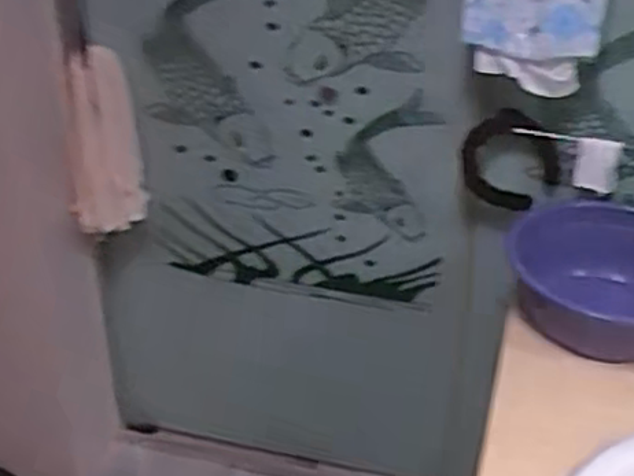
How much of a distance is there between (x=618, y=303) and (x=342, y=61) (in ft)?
2.015

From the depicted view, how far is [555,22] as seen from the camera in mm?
1155

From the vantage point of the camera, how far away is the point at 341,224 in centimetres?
163.1

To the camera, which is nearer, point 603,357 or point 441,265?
point 603,357

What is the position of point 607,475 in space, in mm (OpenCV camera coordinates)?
(351, 288, 1005)

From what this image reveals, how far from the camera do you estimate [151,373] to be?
2011mm

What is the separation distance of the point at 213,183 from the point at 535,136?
64.6 cm

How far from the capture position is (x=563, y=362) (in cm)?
118.6

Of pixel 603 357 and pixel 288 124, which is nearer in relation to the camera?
pixel 603 357

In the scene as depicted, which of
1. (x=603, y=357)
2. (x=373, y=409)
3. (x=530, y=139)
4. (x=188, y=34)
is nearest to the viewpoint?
(x=603, y=357)

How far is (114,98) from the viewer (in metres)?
1.569

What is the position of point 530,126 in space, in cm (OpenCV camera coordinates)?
(34.4, -18.0, 134.0)

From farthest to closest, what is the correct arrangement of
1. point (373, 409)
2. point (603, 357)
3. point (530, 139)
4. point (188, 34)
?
point (373, 409)
point (188, 34)
point (530, 139)
point (603, 357)

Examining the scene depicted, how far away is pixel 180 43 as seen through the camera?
154.6cm

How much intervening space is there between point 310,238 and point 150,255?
0.361m

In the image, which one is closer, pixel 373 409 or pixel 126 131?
pixel 126 131

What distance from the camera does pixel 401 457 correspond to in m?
1.889

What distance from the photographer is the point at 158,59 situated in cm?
156.9

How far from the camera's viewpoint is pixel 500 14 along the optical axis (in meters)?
1.211

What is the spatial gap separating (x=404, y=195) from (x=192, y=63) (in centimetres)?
44.9

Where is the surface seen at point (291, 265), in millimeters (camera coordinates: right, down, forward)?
(-49, 54, 1710)

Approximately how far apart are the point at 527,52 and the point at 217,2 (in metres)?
0.556

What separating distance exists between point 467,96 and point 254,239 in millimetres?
562
